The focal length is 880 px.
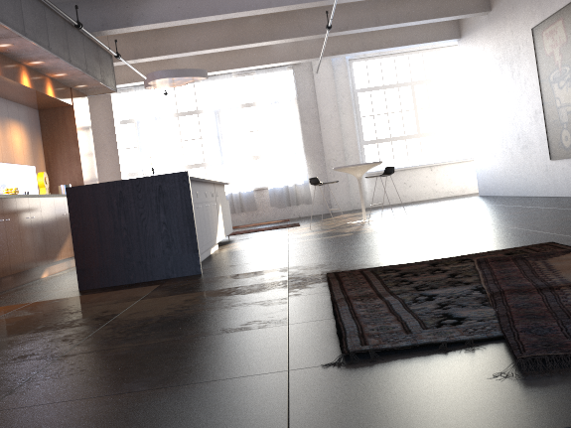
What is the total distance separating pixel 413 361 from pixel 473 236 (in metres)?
5.25

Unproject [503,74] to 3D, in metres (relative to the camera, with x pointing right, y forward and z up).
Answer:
(3.98, 15.92, 2.54)

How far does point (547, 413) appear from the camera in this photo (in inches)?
86.4

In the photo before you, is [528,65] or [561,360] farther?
[528,65]

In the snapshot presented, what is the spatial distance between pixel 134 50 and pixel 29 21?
6.40 metres

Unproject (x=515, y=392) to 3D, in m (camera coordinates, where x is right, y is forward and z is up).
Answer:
(0.63, 2.43, -0.49)

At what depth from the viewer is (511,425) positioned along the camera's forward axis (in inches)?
84.2

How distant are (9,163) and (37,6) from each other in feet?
8.20

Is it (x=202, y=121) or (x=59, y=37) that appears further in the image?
(x=202, y=121)

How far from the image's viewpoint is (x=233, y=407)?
107 inches

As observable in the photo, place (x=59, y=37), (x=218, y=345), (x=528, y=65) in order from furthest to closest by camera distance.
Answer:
1. (x=528, y=65)
2. (x=59, y=37)
3. (x=218, y=345)

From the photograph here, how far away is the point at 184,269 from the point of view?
814 cm

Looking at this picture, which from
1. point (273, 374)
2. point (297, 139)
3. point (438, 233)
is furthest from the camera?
point (297, 139)

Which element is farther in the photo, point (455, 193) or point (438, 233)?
point (455, 193)

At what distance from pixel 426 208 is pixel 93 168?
6212 millimetres

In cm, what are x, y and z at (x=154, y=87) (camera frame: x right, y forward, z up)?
(-216, 1445, 208)

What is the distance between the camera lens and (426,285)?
490 cm

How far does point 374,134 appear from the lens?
870 inches

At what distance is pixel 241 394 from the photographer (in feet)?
9.46

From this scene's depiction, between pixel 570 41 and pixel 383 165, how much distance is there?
10.1 meters

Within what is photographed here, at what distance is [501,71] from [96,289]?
10354 millimetres

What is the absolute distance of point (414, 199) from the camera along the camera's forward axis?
22010 millimetres

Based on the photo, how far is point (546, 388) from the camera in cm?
243
